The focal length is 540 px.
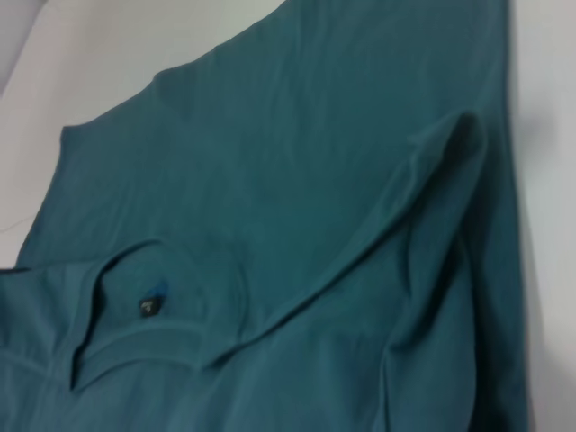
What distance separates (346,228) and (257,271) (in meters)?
0.07

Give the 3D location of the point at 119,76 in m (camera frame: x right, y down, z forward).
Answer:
(-0.212, -0.173, 0.672)

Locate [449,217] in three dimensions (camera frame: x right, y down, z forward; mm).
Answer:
(72, -1, 252)

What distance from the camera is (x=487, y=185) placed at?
0.26m

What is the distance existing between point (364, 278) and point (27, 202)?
54.5 centimetres

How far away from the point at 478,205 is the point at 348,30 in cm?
20.0

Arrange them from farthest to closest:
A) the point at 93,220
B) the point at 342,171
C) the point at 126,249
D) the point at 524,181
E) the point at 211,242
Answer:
the point at 93,220 > the point at 126,249 > the point at 211,242 > the point at 342,171 > the point at 524,181

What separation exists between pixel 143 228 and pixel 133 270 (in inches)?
1.63

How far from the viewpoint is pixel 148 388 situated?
1.181ft

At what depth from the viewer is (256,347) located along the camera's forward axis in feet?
1.02

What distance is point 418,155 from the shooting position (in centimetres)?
24.7

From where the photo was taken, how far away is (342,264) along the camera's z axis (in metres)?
0.28

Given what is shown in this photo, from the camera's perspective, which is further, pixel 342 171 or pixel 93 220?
pixel 93 220

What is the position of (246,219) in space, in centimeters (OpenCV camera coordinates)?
(-3.2, 0.0, 37.4)

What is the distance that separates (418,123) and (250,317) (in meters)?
0.15

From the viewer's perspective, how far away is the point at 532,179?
25.4cm

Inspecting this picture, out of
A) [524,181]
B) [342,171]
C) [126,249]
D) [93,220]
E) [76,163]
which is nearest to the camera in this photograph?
[524,181]

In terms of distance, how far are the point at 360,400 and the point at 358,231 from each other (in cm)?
8.1

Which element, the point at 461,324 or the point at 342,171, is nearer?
the point at 461,324

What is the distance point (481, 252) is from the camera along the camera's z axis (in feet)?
0.82

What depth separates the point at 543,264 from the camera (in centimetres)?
23.4

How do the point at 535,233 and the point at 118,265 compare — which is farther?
the point at 118,265

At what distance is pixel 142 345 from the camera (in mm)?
384
